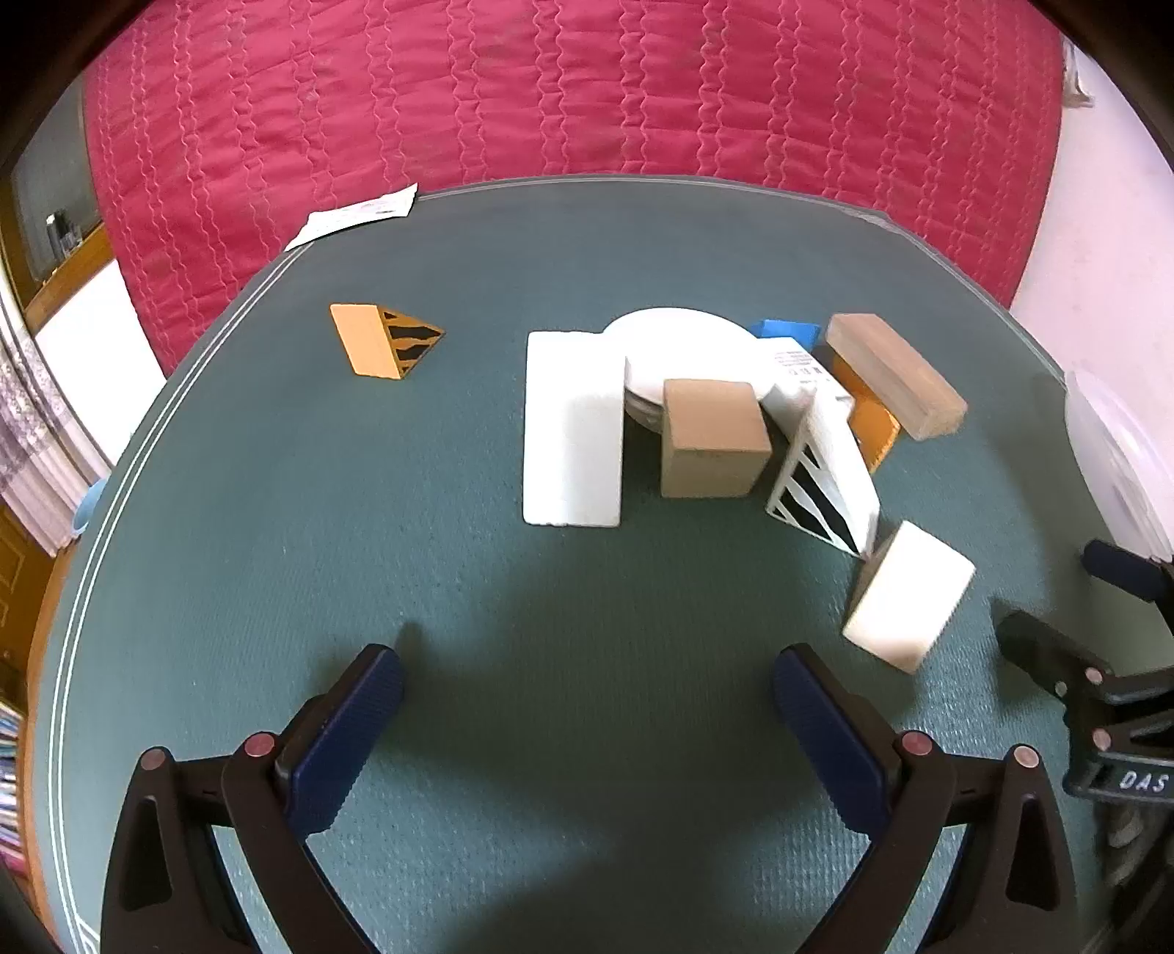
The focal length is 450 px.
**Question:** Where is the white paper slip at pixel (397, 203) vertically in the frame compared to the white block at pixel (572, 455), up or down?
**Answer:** Up

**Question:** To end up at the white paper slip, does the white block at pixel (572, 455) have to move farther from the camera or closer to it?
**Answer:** Farther

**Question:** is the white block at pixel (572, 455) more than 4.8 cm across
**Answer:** No

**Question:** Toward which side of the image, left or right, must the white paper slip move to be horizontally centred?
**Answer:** Right

